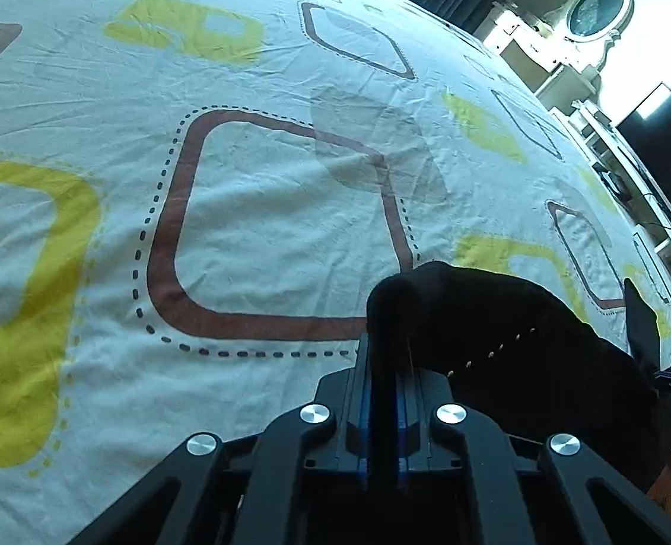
### How far is point (412, 151) from me, looking through this camera? (in cm)
43.1 cm

### How much distance separates the camera from the bed sheet at (207, 200)? (in cm)
25.4 cm

### Depth of point (617, 15) from the viewer? (in cm)
162.3 cm

